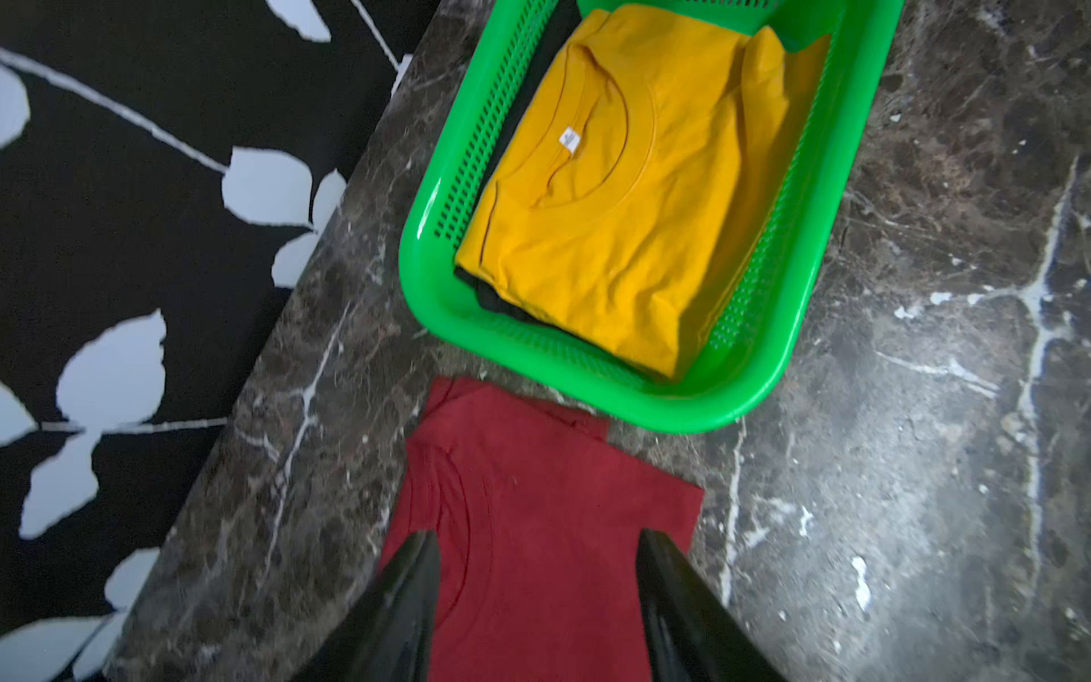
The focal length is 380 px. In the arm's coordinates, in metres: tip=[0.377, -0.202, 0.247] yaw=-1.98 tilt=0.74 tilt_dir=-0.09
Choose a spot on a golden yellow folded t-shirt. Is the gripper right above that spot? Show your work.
Golden yellow folded t-shirt: at (619, 195)
Where the gripper would land: (617, 464)
Offset right in the image ≈ 0.016 m
Offset up in the image ≈ 0.191 m
Image right, in the arm's axes = (cos(yaw), sin(yaw)) = (cos(-1.98), sin(-1.98)) = (-0.398, -0.917)
Image up, in the arm's axes = (-sin(yaw), cos(yaw)) = (0.917, -0.398)
Move = offset right · image right + offset up · image up = 0.016 · (-0.398, -0.917) + 0.191 · (0.917, -0.398) = (0.169, -0.091) m
Goal = tip + move = (0.377, -0.202) + (0.169, -0.091) = (0.546, -0.293) m
Length of the move = √(0.169² + (-0.091)²) = 0.192 m
Lined up (within 0.02 m)? 0.192 ≥ 0.02, so no
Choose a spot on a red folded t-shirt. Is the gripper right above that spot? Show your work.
Red folded t-shirt: at (531, 473)
Where the gripper would land: (617, 464)
Offset right in the image ≈ -0.071 m
Offset up in the image ≈ -0.008 m
Image right, in the arm's axes = (cos(yaw), sin(yaw)) = (cos(-1.98), sin(-1.98)) = (-0.398, -0.917)
Image up, in the arm's axes = (-sin(yaw), cos(yaw)) = (0.917, -0.398)
Move = offset right · image right + offset up · image up = -0.071 · (-0.398, -0.917) + (-0.008) · (0.917, -0.398) = (0.021, 0.068) m
Goal = tip + move = (0.377, -0.202) + (0.021, 0.068) = (0.398, -0.134) m
Length of the move = √(0.021² + 0.068²) = 0.071 m
Lined up (within 0.02 m)? 0.071 ≥ 0.02, so no
